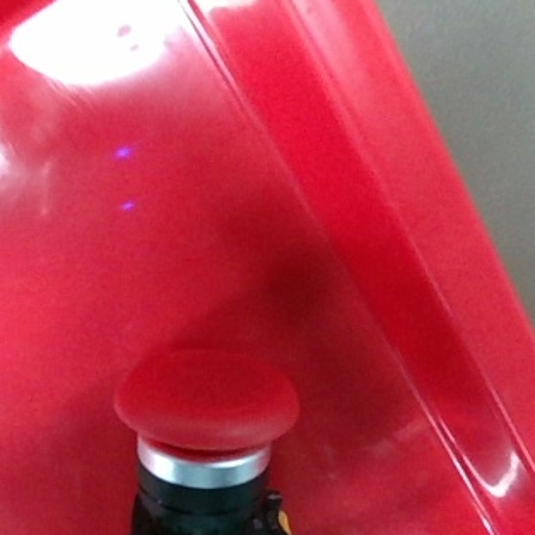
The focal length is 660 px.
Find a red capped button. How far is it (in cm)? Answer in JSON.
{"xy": [202, 407], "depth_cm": 13.1}
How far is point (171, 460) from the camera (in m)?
0.129
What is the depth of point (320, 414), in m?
0.166
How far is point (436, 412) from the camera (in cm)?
16.8
